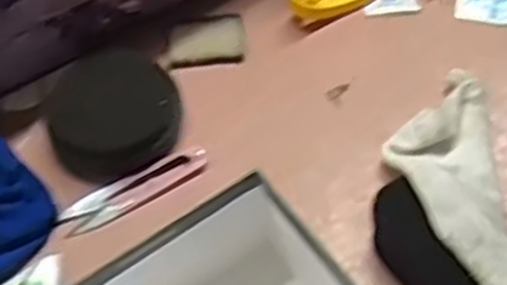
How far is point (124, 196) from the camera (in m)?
0.585
